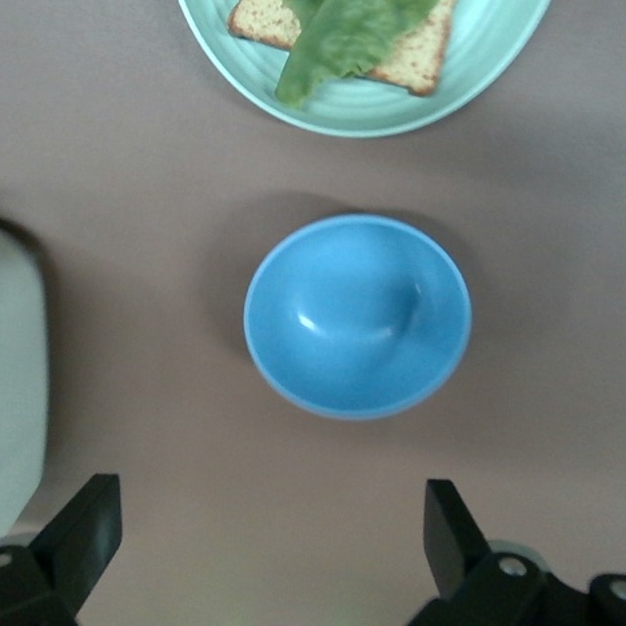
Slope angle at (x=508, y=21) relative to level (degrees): 43
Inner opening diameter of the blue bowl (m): 0.125
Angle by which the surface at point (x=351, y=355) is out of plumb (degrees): 55
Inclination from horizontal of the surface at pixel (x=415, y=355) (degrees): 67
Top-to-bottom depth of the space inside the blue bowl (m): 0.051
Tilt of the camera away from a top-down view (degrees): 26
